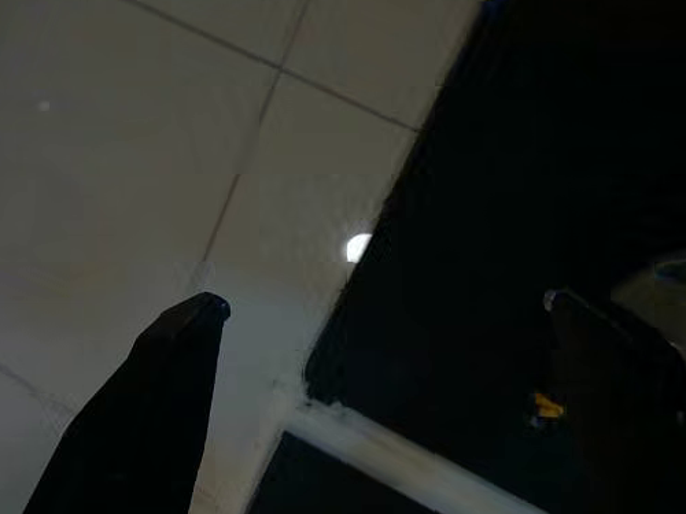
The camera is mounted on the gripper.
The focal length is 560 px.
| the point at 303,321 camera depth | 0.668 m |
| distant one of the point at 371,141, the point at 54,221 | the point at 54,221 |
| distance from the point at 170,336 to the point at 482,77 | 0.540 m |
| the point at 482,77 distance to camera | 0.562 m |
| the point at 511,84 distance from lens | 0.553 m |
| depth at the point at 460,135 | 0.580 m |
| depth to the point at 170,336 | 0.088 m |
| the point at 303,321–the point at 54,221 distance | 0.438 m |
